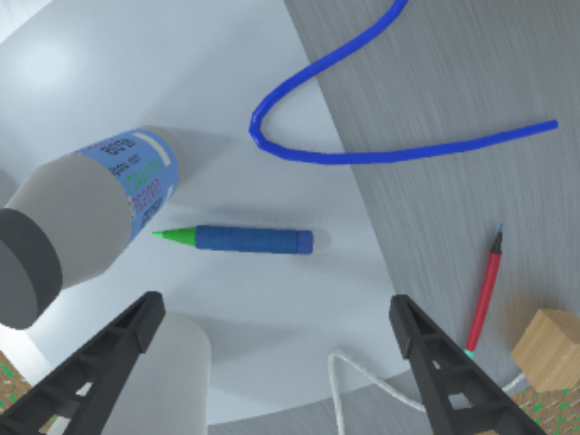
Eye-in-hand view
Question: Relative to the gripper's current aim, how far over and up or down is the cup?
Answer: left: 53 mm; down: 53 mm

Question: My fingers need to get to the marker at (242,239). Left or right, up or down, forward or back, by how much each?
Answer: left: 20 mm; up: 3 mm; forward: 56 mm

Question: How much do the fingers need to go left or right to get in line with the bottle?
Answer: left: 54 mm

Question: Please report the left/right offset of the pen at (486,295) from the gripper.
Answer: right: 136 mm

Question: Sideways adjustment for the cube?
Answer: right: 199 mm

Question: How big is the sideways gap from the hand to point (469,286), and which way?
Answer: right: 125 mm

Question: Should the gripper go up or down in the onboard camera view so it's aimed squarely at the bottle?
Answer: up

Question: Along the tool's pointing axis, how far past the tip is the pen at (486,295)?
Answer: about 68 mm

